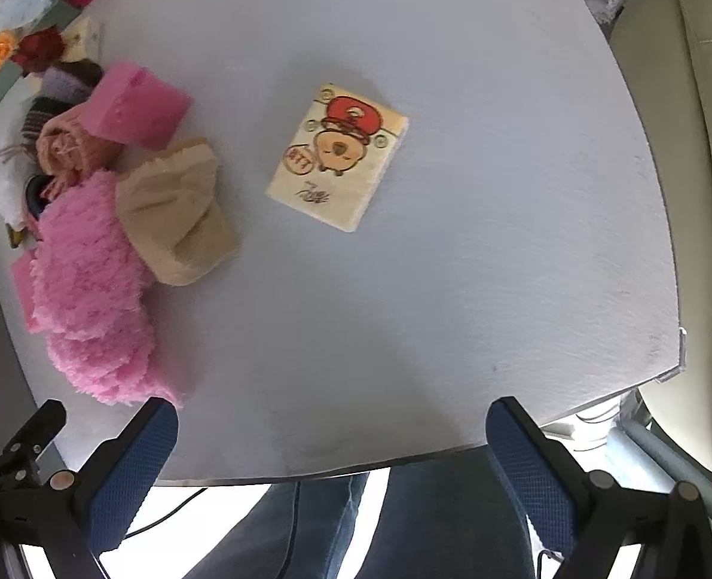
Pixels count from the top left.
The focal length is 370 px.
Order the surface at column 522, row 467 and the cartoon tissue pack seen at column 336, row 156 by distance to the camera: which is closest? The closer one is the surface at column 522, row 467.
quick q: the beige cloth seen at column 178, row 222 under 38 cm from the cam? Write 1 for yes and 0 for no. 1
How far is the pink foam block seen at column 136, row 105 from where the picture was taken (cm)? 16.9 cm or so.
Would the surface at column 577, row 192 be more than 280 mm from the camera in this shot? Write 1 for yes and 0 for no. 0
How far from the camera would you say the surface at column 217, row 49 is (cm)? Somewhere near 20.7 cm.
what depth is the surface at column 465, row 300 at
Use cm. It's about 21.1 cm away.
